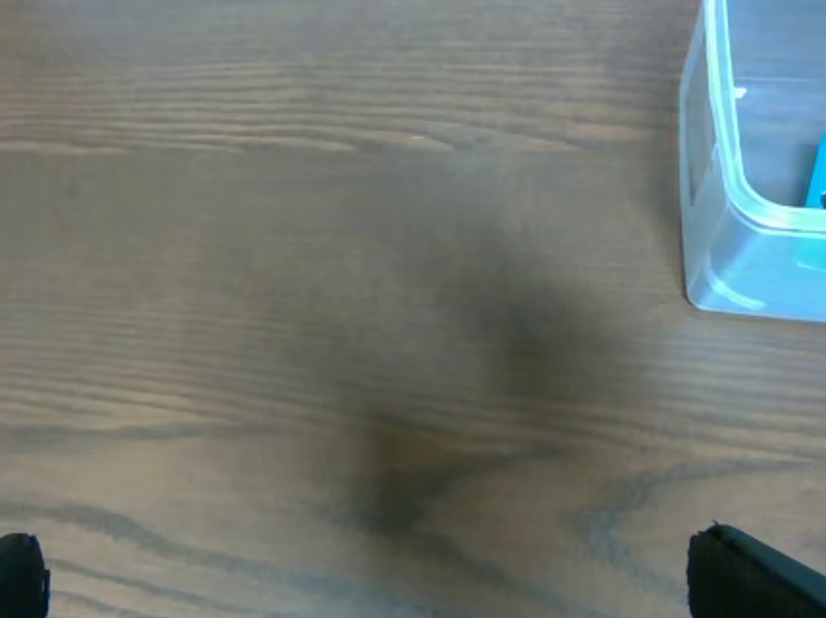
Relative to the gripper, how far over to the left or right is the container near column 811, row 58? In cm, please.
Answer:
From here, 25.8 cm right.
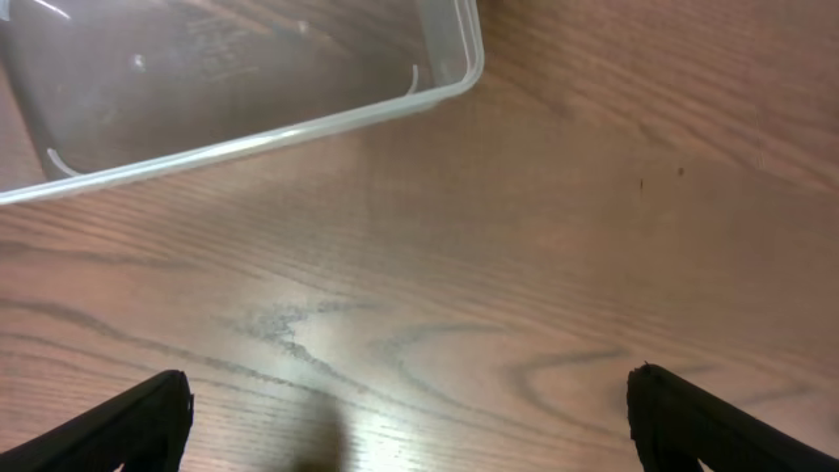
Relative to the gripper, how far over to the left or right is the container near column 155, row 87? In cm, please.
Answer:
From here, 19.5 cm left.
